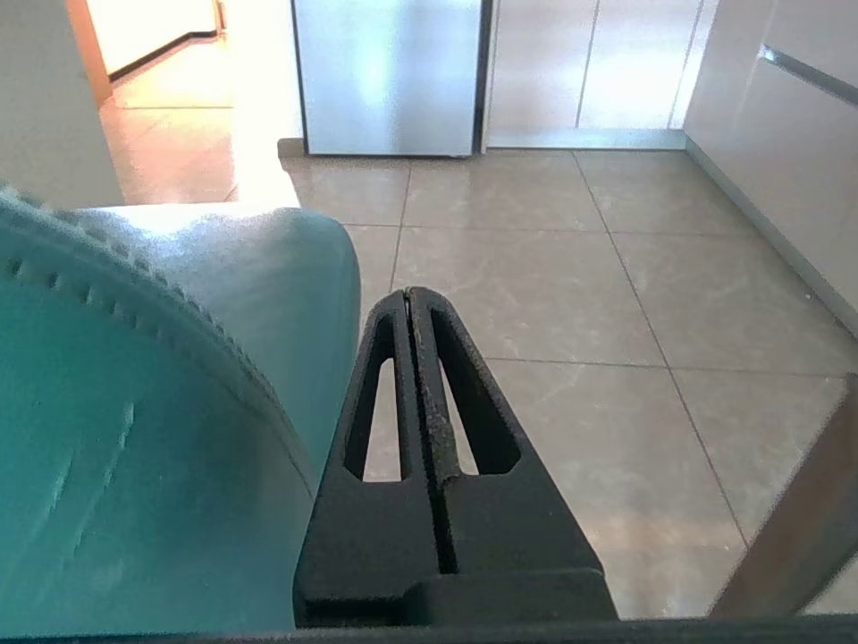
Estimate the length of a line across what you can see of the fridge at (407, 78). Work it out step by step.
Physical size ≈ 65.1 cm
Edge pixels: (299, 78), (483, 78)
Apparent size = 483 − 299 = 184 px
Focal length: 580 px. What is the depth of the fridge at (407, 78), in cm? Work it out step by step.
Distance = focal length × physical size ÷ apparent size = 580 × 65.1 ÷ 184 = 205.2 cm
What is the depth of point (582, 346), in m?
1.289
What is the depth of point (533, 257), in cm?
158.3
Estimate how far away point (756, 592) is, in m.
0.487
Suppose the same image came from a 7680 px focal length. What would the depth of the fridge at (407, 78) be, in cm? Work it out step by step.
Distance = focal length × physical size ÷ apparent size = 7680 × 65.1 ÷ 184 = 2717.2 cm
